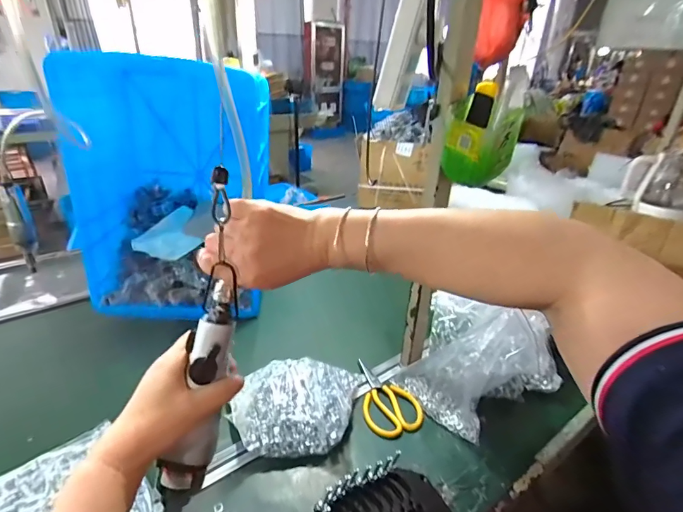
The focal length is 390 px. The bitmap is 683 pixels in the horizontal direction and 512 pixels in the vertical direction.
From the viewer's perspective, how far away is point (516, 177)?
1.619 meters

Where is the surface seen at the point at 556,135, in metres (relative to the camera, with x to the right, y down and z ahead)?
(1.211, -0.680, 2.215)

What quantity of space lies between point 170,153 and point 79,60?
0.332 m

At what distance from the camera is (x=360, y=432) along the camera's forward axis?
0.673m

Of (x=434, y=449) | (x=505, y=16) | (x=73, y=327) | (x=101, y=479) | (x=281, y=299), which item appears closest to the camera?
(x=101, y=479)

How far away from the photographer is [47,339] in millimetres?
1085

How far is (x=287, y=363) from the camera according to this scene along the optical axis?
720 mm

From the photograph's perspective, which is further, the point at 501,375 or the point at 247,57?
the point at 247,57

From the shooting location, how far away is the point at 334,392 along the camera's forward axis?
0.687m

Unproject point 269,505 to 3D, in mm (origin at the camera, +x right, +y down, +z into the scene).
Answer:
(-101, 351, 552)

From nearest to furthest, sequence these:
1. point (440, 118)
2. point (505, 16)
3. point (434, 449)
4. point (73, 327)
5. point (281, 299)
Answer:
point (440, 118) < point (434, 449) < point (281, 299) < point (73, 327) < point (505, 16)

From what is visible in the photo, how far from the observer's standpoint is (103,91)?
0.873 metres

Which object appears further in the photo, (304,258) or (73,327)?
(73,327)

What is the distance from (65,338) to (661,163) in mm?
1759

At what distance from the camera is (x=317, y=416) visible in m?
0.646

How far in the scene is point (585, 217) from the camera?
41.65 inches

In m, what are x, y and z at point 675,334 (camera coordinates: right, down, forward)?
(0.185, 0.043, 0.217)

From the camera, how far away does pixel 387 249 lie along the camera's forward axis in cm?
33.2

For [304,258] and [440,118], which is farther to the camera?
[440,118]

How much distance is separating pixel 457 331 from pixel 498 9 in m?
1.213

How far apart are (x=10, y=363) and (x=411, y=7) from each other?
124.7 cm

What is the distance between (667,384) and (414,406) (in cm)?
56.5

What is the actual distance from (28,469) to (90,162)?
579 mm
